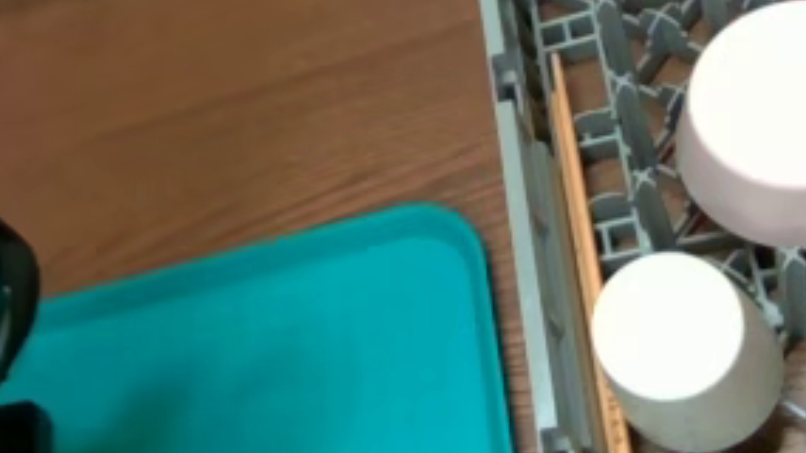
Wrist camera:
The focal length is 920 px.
Prompt: To blur out the white cup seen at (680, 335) for privacy, which half of the image should I blur, right or left?
Response: right

Prompt: Is the strip of image to the left of the white cup narrower than the strip to its right?
Response: no

